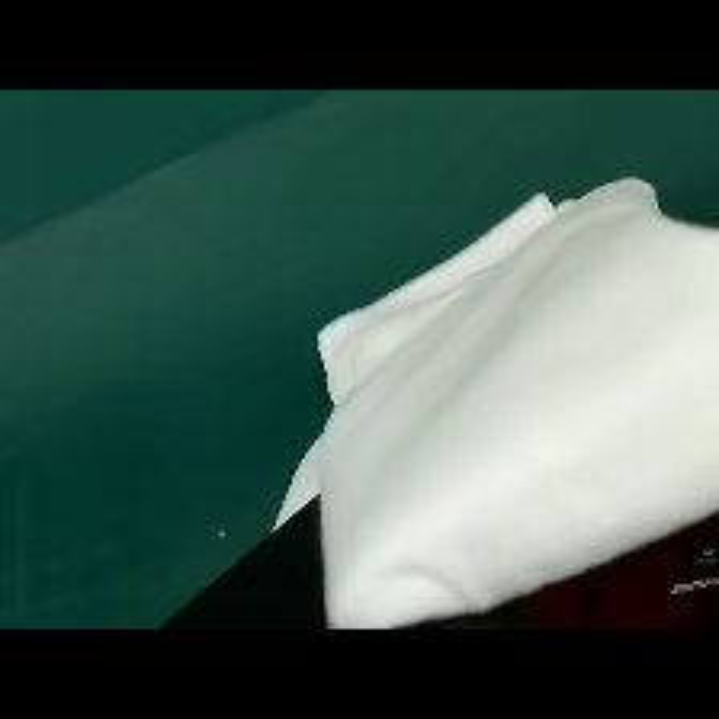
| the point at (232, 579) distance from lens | 118 mm |
